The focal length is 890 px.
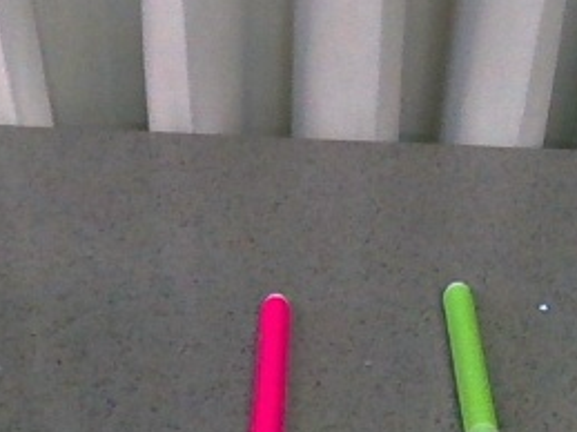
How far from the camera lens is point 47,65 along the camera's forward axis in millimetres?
637

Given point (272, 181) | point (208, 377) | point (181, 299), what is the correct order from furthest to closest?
point (272, 181) > point (181, 299) > point (208, 377)

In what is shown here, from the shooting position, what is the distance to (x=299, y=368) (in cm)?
46.6

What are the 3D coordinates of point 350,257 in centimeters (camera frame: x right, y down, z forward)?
(3.6, 2.3, 53.9)

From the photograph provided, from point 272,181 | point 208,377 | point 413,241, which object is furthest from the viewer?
point 272,181

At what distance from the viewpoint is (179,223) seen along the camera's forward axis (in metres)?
0.56

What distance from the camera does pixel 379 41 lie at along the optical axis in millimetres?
600

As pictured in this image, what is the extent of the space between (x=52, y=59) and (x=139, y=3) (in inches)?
3.04

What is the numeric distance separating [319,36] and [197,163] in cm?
12.3

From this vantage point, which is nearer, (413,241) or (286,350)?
(286,350)

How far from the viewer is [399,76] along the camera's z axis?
63.3cm

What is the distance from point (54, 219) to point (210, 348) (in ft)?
0.51

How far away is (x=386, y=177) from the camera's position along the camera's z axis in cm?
61.2

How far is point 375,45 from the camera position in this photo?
0.60 metres

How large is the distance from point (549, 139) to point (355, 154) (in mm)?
155

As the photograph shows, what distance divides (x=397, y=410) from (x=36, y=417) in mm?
173

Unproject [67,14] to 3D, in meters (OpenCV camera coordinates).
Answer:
(-0.159, -0.145, 0.621)

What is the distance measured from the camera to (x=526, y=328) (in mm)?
493

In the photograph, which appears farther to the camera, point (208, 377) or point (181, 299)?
point (181, 299)

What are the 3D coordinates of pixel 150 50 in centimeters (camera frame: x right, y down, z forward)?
(-9.8, -11.8, 61.8)

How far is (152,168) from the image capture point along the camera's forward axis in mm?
614

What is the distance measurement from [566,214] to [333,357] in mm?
206

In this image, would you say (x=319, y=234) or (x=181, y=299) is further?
(x=319, y=234)
